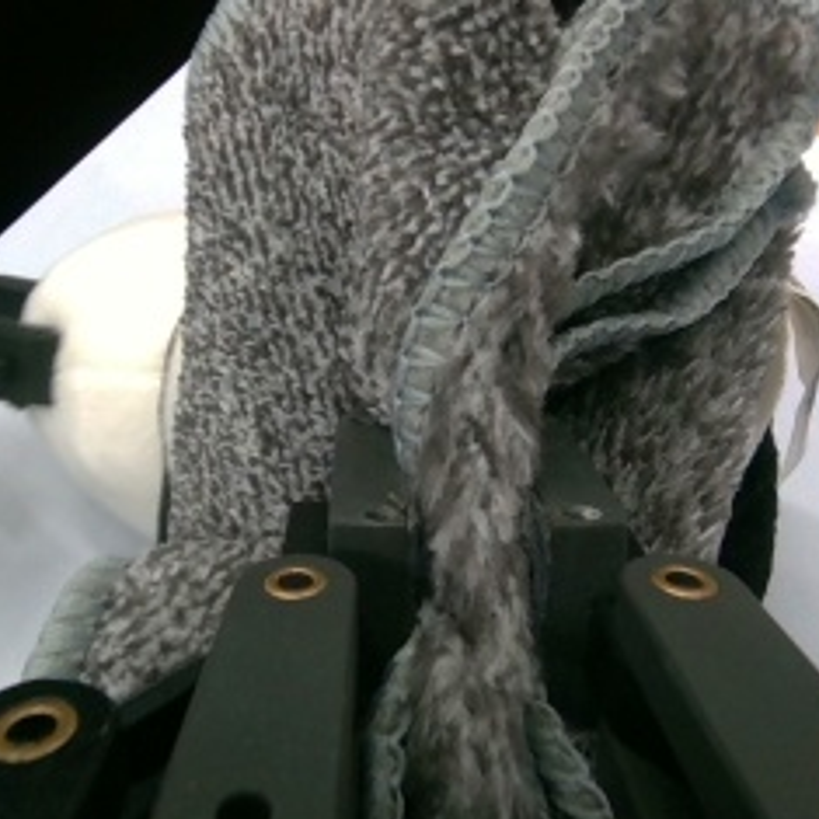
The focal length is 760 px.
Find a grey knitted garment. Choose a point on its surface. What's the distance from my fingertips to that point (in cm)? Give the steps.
Where the fingertips would meet: pixel (442, 461), depth ≈ 11.2 cm
Grey knitted garment: pixel (503, 189), depth ≈ 8.3 cm
Ahead = object depth − fingertip depth = 8.3 − 11.2 = -2.9 cm
Right of the fingertips ≈ 0.5 cm
Down from the fingertips ≈ -3.2 cm
Total distance = √(ahead² + right² + down²) = √((-2.9)² + 0.5² + (-3.2)²) = 4.3 cm
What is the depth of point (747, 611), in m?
0.07
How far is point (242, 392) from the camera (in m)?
0.12
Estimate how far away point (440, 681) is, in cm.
7.2
